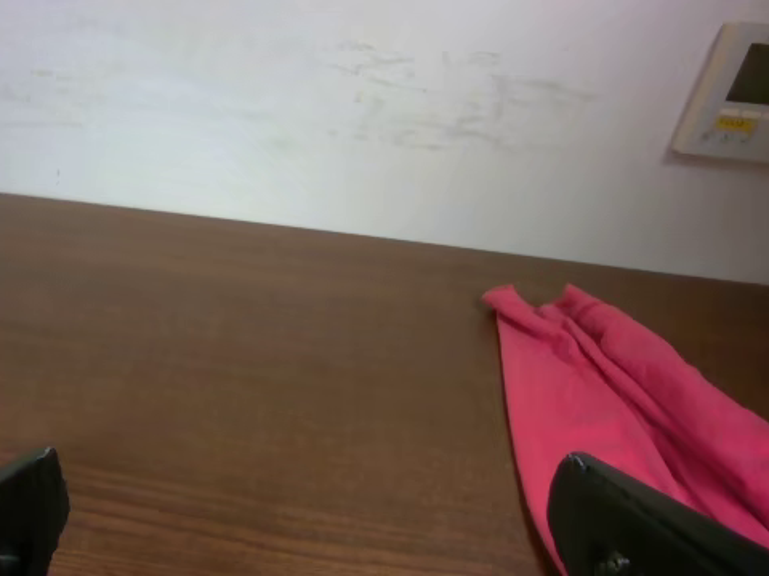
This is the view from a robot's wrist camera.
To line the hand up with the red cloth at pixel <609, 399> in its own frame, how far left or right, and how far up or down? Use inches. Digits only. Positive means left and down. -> (-8.5, 6.2)
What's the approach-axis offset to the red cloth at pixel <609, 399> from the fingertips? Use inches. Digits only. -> 9.2
